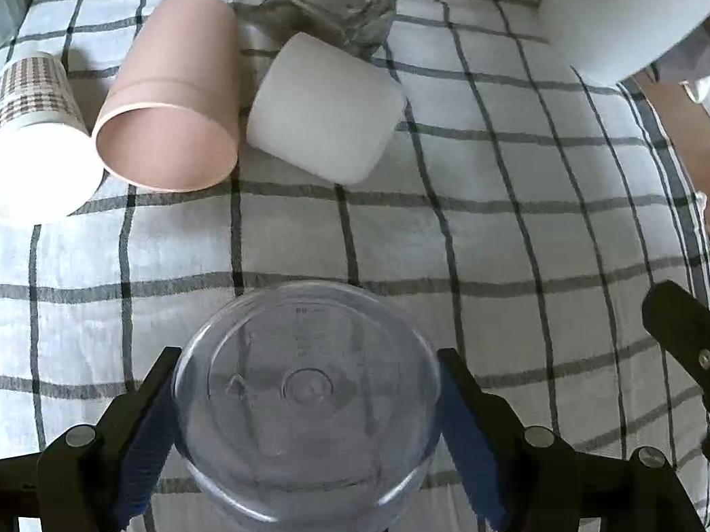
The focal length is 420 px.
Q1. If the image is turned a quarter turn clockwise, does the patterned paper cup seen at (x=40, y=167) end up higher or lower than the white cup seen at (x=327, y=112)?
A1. higher

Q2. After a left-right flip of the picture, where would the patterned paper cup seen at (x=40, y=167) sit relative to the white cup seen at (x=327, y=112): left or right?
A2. right

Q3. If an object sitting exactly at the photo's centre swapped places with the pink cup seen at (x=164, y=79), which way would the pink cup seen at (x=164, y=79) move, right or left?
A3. right

